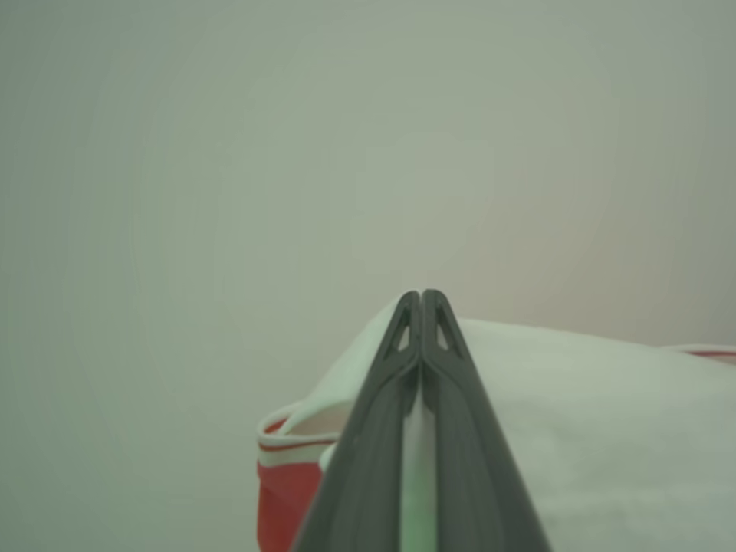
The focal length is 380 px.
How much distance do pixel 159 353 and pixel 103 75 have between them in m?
0.252

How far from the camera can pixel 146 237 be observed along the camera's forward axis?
356mm

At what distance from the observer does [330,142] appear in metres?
0.373

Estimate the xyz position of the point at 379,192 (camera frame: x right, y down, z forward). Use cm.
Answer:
(1.2, -8.4, 37.9)

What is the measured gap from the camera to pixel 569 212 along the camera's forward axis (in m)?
0.383

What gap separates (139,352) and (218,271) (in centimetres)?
10.0

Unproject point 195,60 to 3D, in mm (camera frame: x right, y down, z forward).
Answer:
(-154, -195, 356)

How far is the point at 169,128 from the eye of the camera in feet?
1.171

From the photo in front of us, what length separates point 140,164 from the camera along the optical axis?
353 millimetres

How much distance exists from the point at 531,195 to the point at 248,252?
29.4cm

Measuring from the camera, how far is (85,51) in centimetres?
35.0

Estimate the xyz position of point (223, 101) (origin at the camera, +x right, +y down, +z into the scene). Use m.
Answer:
(-0.132, -0.160, 0.362)

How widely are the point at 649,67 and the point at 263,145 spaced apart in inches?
16.21

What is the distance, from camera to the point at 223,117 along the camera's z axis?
36.2 cm

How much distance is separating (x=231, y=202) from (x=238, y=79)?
0.113m

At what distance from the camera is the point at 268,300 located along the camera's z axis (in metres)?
0.374

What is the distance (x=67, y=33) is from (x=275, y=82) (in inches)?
7.11

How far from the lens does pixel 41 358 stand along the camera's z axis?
34.2 cm
